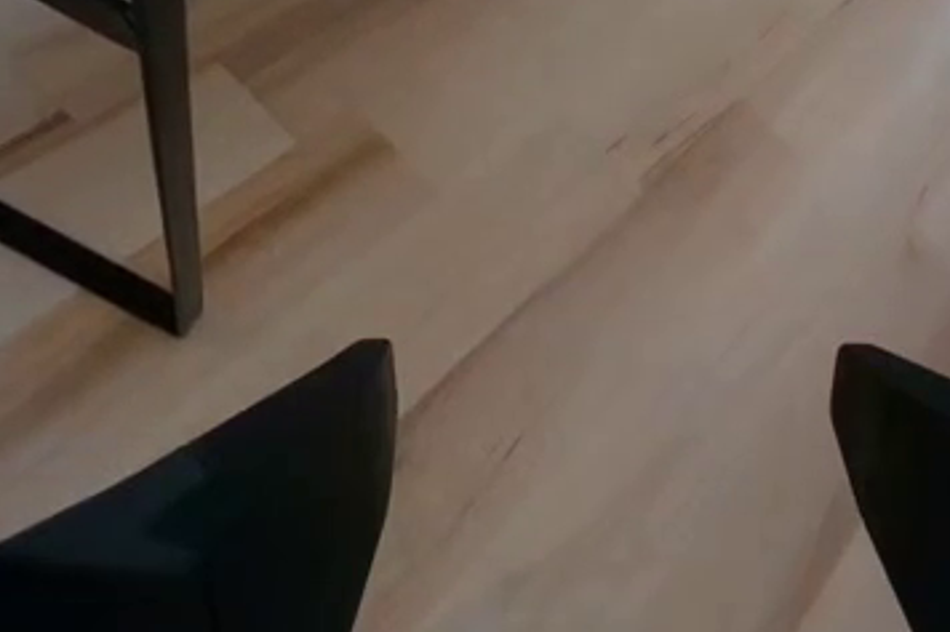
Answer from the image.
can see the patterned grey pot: Nope
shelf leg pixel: x=161, y=97
